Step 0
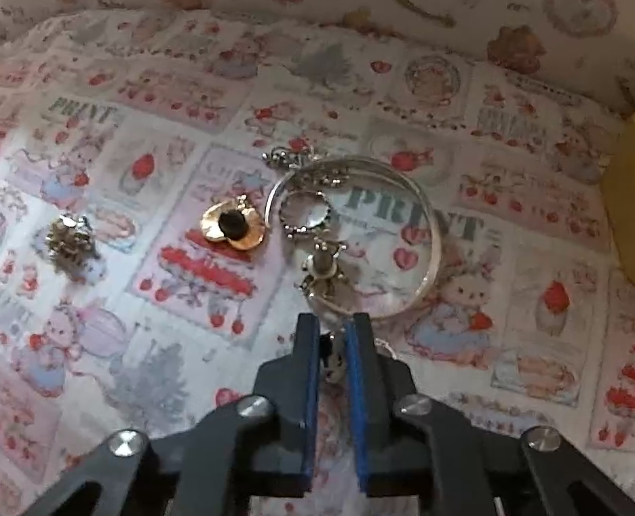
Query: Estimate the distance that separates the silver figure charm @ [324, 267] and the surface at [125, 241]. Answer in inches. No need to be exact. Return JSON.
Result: {"value_in": 3}
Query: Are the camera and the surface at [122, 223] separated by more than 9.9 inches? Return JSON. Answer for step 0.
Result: {"value": false}
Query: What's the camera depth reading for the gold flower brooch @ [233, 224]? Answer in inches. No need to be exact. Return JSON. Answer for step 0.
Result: {"value_in": 6}
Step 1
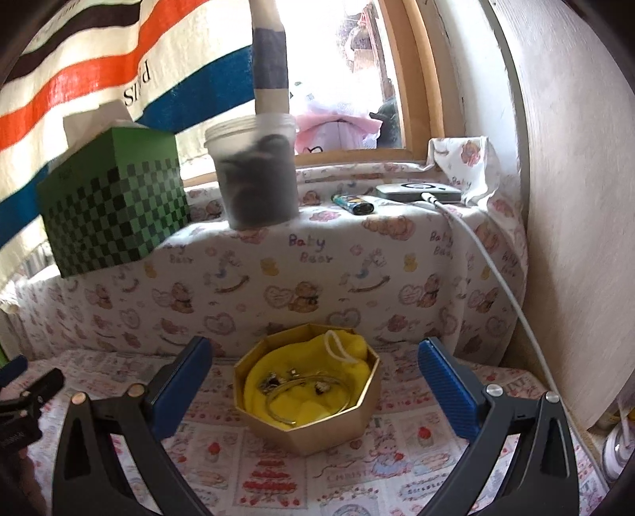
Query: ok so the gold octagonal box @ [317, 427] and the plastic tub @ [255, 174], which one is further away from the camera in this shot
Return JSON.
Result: {"value": "plastic tub"}
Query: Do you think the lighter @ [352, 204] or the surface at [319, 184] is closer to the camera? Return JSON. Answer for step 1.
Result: {"value": "lighter @ [352, 204]"}
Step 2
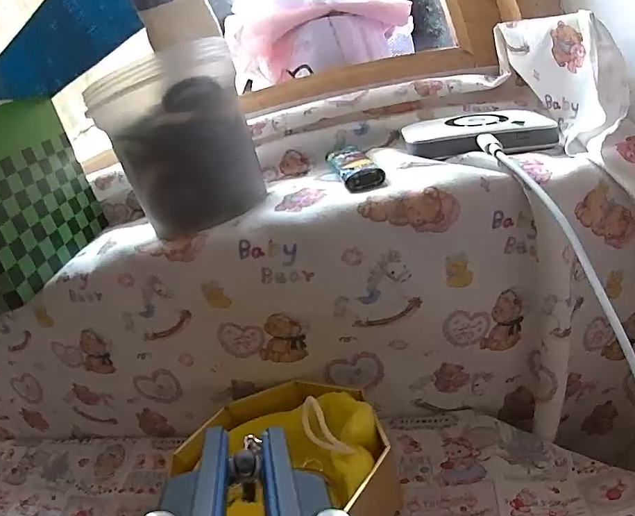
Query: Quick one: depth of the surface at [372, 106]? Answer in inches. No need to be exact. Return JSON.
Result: {"value_in": 12}
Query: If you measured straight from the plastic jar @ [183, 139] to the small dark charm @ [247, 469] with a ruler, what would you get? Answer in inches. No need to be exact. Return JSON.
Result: {"value_in": 7}
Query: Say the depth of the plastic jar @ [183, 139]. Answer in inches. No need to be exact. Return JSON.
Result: {"value_in": 9}
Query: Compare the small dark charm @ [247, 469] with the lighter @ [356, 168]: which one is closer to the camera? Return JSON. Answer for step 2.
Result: {"value": "small dark charm"}
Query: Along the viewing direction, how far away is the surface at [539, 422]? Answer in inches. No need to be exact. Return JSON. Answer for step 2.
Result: {"value_in": 9}
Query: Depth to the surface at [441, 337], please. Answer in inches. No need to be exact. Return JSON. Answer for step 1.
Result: {"value_in": 10}
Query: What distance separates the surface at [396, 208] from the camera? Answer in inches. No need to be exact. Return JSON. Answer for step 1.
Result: {"value_in": 8}
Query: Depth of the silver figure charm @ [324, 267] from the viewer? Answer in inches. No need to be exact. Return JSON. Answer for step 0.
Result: {"value_in": 6}
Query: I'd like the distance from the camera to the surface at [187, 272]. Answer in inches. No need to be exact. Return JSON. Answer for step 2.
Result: {"value_in": 9}
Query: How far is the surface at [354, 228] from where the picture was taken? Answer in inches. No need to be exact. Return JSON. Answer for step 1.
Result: {"value_in": 8}
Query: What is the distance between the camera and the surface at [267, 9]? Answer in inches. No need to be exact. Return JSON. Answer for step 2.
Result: {"value_in": 14}
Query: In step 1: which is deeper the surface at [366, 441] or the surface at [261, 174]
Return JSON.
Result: {"value": "surface at [261, 174]"}
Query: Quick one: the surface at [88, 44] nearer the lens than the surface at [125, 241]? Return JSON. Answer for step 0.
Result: {"value": false}
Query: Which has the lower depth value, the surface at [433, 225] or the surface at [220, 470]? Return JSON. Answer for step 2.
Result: {"value": "surface at [220, 470]"}
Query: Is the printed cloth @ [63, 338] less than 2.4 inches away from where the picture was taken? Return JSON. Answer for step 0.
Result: {"value": false}
